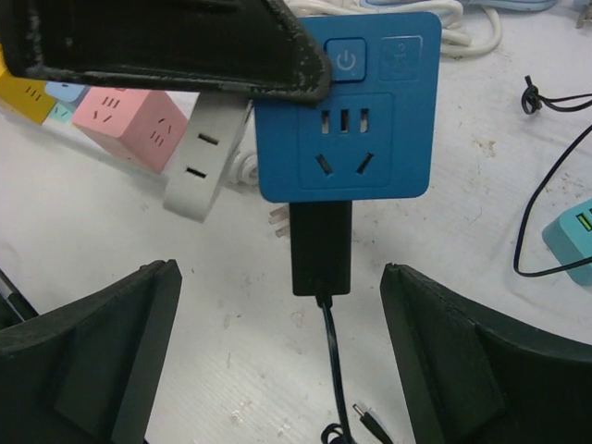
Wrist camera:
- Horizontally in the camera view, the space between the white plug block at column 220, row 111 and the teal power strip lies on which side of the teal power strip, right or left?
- Left
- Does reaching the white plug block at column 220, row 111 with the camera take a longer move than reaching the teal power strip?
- No
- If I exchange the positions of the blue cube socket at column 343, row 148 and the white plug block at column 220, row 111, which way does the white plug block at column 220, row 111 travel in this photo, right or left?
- Right
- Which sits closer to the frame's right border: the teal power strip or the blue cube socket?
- The teal power strip
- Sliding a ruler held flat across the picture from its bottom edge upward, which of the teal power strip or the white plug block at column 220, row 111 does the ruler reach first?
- The teal power strip
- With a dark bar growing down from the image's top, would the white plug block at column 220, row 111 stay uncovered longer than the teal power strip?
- No
